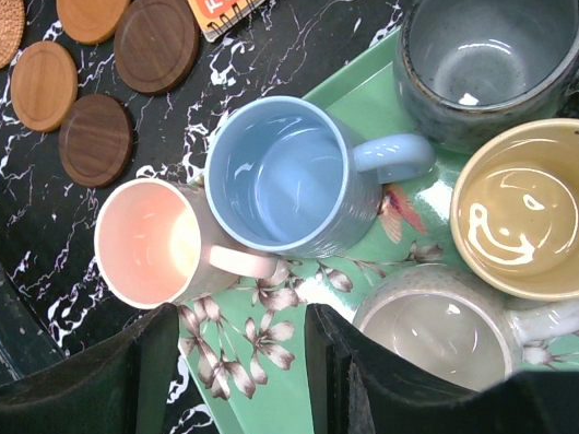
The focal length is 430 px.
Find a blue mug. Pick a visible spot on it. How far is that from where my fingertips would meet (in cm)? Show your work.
Where the fingertips would meet: at (240, 310), depth: about 14.9 cm
Blue mug: at (293, 180), depth: about 33.3 cm
Forward = object depth - fingertip depth = 33.3 - 14.9 = 18.4 cm
Right of the fingertips: about 3.1 cm
Down from the fingertips: about -7.9 cm
Distance = sqrt(forward^2 + right^2 + down^2) = sqrt(18.4^2 + 3.1^2 + (-7.9)^2) = 20.3 cm
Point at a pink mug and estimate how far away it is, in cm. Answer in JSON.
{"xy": [162, 247], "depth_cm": 35.8}
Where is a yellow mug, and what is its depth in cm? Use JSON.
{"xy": [531, 206], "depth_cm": 26.3}
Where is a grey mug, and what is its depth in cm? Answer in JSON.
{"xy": [487, 66], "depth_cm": 27.3}
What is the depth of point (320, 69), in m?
0.33
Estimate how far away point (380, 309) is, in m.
0.23
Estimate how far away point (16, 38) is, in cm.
44.4
